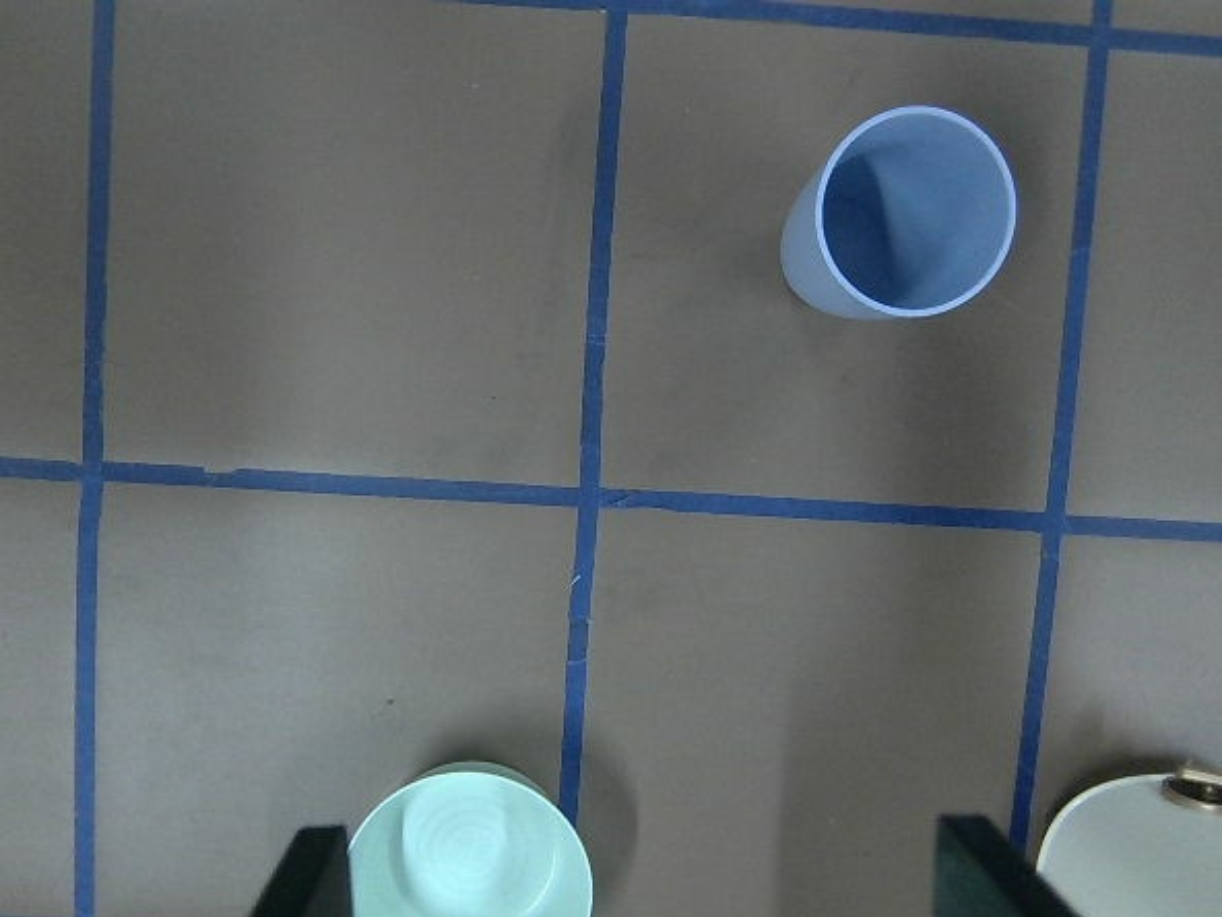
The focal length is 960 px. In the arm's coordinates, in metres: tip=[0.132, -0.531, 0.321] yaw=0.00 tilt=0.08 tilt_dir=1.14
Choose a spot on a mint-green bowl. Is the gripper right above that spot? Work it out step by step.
Mint-green bowl: pixel (469, 878)
Spot straight below the gripper: (573, 596)
Gap right in the image ≈ -0.057 m
Gap up in the image ≈ -0.144 m
Image right, in the arm's axes = (cos(yaw), sin(yaw)) = (cos(0.00), sin(0.00)) = (1.000, 0.000)
Image up, in the arm's axes = (-sin(yaw), cos(yaw)) = (0.000, 1.000)
Move = gap right × image right + gap up × image up = -0.057 × (1.000, 0.000) + (-0.144) × (0.000, 1.000) = (-0.057, -0.144) m
Target = tip + move = (0.132, -0.531) + (-0.057, -0.144) = (0.075, -0.675) m
Distance to move = √((-0.057)² + (-0.144)²) = 0.155 m
Lined up (within 0.02 m)? 0.155 ≥ 0.02, so no
